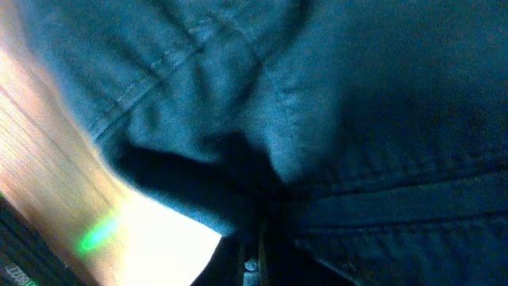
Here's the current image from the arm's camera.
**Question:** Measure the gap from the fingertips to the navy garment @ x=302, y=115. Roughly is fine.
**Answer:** 2 in.

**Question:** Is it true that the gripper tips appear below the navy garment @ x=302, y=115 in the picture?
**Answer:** Yes.

